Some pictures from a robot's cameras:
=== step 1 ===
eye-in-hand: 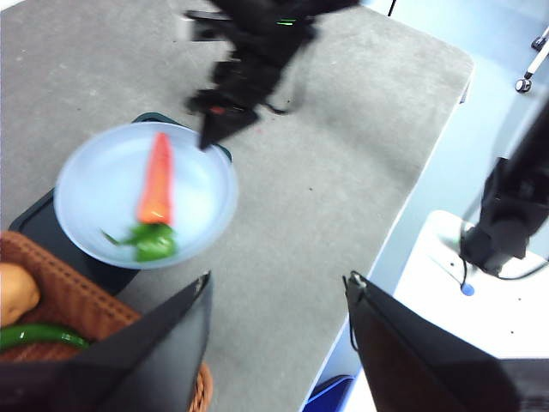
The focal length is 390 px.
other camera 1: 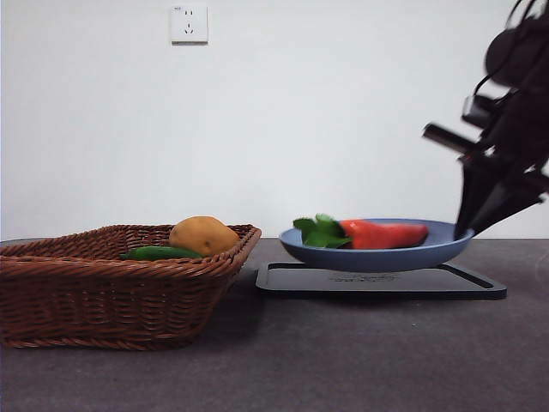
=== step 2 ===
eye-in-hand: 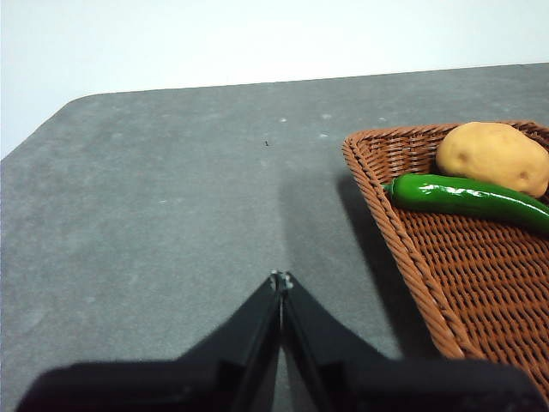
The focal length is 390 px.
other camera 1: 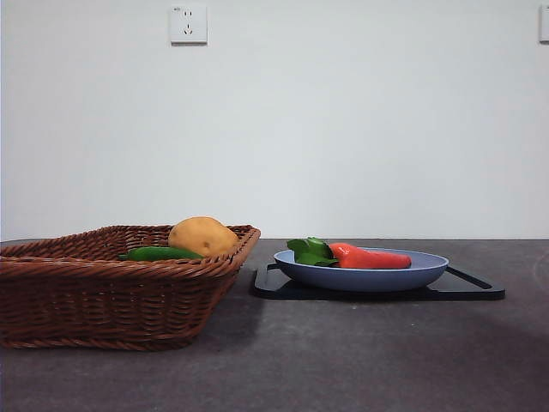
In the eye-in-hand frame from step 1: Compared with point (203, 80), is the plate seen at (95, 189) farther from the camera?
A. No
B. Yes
A
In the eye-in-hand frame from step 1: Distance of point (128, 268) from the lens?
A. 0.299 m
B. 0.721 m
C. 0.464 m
C
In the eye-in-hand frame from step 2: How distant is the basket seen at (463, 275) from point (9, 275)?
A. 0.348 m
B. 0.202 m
A
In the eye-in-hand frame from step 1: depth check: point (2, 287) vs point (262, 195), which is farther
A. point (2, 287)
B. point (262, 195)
B
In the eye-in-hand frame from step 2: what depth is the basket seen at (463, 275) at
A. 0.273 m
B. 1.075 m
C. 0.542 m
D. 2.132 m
A
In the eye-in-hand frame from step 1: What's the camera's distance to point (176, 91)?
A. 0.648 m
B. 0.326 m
A
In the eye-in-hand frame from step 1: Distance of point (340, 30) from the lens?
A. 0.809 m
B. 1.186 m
A
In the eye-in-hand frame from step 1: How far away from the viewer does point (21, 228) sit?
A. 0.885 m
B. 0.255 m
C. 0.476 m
C
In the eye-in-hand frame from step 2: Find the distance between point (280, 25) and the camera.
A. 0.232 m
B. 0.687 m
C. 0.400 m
B
